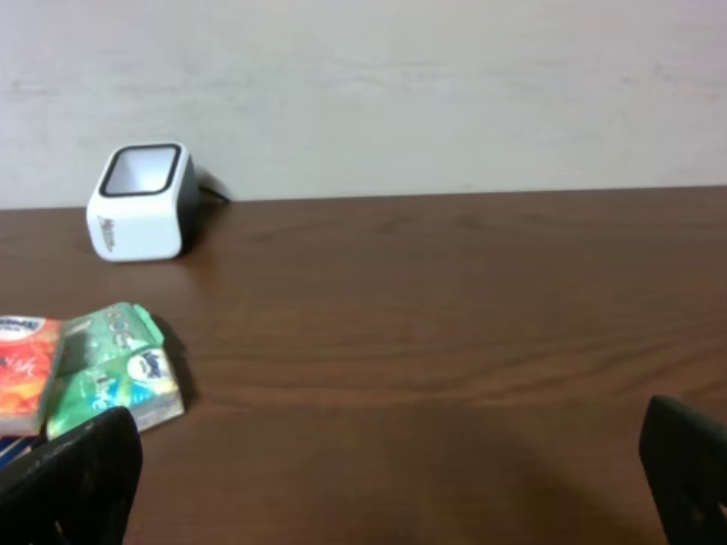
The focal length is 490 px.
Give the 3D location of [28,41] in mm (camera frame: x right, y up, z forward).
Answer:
(-358, 247, 533)

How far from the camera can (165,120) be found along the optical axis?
22.48 inches

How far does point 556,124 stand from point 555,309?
270 millimetres

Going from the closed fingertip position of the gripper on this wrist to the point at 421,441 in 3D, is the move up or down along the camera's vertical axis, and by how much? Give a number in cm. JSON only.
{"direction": "down", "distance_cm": 6.6}

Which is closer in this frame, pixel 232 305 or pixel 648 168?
pixel 232 305

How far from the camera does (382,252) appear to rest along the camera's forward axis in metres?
0.489

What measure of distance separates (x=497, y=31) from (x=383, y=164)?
18.8 cm

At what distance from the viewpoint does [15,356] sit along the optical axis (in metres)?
0.288

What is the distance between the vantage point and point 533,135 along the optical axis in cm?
56.5

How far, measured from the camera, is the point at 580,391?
0.314 m

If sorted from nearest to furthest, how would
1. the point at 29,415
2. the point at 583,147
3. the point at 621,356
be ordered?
the point at 29,415 < the point at 621,356 < the point at 583,147

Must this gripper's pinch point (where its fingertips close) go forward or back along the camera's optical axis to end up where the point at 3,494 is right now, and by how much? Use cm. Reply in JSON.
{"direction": "back", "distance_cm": 2.9}

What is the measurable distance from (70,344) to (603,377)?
360 mm

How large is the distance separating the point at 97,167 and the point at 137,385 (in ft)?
1.319

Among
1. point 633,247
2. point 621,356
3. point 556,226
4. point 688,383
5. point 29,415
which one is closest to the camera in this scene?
point 29,415

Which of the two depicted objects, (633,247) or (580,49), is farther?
(580,49)

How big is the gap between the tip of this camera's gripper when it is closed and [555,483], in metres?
0.207

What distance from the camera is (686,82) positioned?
52.9cm

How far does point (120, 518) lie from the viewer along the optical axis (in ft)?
0.293

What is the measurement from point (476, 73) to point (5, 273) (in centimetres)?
53.0

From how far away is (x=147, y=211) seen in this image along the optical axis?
1.551 feet

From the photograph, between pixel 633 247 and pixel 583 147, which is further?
pixel 583 147

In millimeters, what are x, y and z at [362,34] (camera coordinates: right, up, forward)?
(0, 252, 516)

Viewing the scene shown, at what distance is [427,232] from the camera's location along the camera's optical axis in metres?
0.518

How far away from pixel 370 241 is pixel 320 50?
0.699 ft

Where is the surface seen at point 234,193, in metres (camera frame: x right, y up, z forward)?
(-0.160, 0.098, 0.614)

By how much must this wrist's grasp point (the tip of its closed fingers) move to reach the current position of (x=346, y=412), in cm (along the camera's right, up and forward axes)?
(-1.4, -5.5, 22.0)
